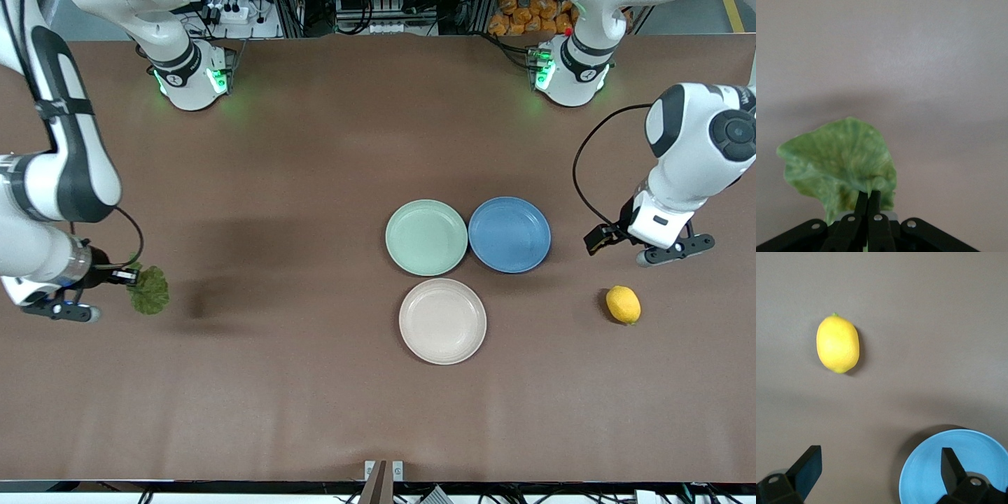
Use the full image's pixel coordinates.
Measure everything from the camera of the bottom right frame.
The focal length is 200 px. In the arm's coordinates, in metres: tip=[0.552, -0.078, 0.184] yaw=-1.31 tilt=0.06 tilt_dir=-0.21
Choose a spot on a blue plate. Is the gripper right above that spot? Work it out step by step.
Blue plate: pixel (971, 462)
Spot straight below the gripper: (886, 412)
Gap right in the picture ≈ 0.146 m
Gap up in the picture ≈ -0.091 m
Picture right, in the arm's axes = (cos(yaw), sin(yaw)) = (cos(-1.31), sin(-1.31)) = (0.258, -0.966)
Picture up, in the arm's axes = (-sin(yaw), cos(yaw)) = (0.966, 0.258)
Move = gap right · picture right + gap up · picture up = 0.146 · (0.258, -0.966) + (-0.091) · (0.966, 0.258) = (-0.050, -0.165) m
Target = tip + move = (0.552, -0.078) + (-0.050, -0.165) = (0.502, -0.243) m
Length of the move = √((-0.050)² + (-0.165)²) = 0.172 m
Lined up (within 0.02 m)? 0.172 ≥ 0.02, so no
